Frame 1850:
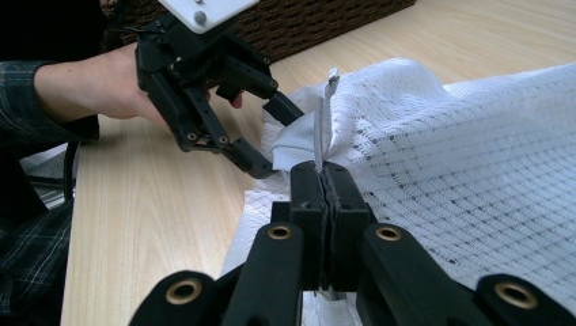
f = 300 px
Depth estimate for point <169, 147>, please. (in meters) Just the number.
0.314
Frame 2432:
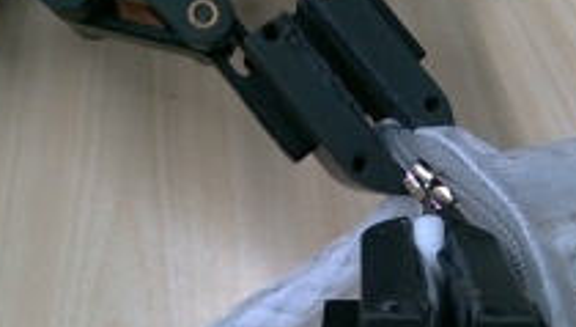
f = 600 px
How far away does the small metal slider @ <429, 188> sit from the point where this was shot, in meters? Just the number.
0.095
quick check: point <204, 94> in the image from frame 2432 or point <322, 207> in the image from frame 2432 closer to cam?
point <322, 207> in the image from frame 2432
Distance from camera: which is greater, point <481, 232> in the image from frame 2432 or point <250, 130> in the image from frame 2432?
point <250, 130> in the image from frame 2432
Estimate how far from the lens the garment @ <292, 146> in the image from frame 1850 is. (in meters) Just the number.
0.205
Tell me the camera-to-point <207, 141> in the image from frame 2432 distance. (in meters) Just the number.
0.201
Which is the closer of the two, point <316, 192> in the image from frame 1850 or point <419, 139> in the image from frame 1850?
point <316, 192> in the image from frame 1850
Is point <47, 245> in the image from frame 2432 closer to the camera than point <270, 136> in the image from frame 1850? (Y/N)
Y
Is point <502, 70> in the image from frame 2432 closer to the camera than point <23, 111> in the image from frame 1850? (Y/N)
Y
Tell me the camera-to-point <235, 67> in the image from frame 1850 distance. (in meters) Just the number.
0.233
